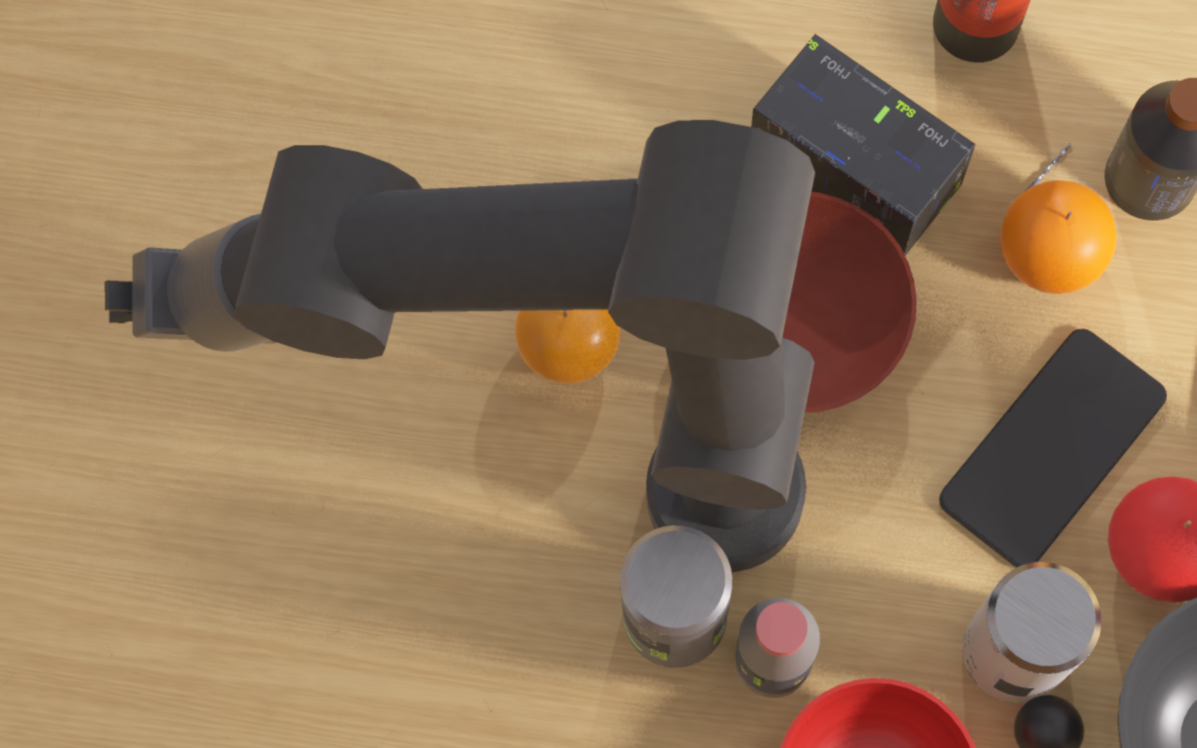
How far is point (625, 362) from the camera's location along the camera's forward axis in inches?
57.87

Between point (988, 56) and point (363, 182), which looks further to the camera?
point (988, 56)

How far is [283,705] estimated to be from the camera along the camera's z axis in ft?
4.627

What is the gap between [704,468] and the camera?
1.215 m

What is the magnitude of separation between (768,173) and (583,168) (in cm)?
55.0

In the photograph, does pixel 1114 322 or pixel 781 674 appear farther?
pixel 1114 322

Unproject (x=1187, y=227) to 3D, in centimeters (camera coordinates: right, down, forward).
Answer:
(39.4, -9.8, 148.6)

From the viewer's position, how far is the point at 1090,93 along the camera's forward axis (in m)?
1.516

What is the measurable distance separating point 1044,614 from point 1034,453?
0.563 ft

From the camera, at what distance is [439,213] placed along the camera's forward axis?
1044 millimetres

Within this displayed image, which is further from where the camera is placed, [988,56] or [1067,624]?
[988,56]

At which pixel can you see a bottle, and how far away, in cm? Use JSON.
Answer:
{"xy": [776, 647], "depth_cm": 129.9}

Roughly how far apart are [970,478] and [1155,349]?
0.508ft

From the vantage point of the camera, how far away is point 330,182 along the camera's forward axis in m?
1.081

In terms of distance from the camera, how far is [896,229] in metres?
1.447

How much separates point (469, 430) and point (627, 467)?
10.7 centimetres

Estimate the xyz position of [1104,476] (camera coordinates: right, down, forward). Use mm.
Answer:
(326, 66, 1430)

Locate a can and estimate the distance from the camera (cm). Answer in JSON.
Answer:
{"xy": [675, 596], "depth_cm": 130.0}

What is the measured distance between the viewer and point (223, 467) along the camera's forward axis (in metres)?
1.457
